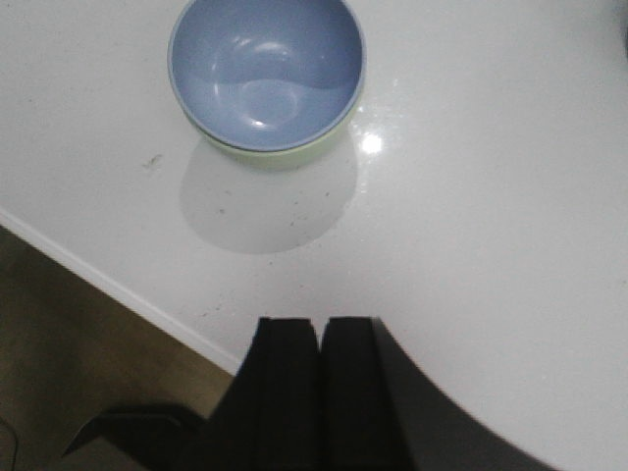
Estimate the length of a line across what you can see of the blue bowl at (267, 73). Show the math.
Real span ≈ 13.1 cm
Edge pixels: (170, 76), (362, 76)
Span in the image = 362 − 170 = 192 px
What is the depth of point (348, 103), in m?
0.328
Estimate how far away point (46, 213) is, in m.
0.379
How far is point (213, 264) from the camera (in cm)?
35.5
